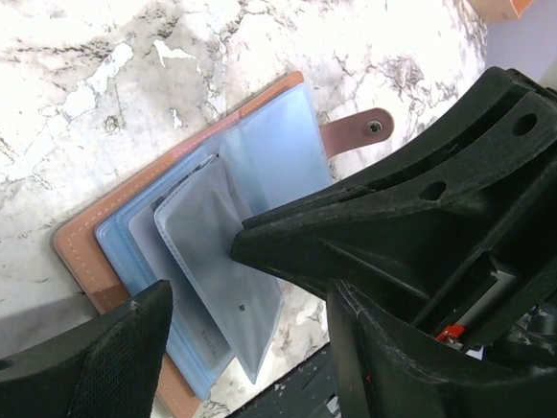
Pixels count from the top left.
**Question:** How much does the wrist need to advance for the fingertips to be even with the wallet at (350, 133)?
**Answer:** The axial distance from the jaws to the wallet at (350, 133) is 4.9 in.

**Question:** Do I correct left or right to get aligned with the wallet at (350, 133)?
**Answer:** The side of the gripper that the wallet at (350, 133) is on is the right.

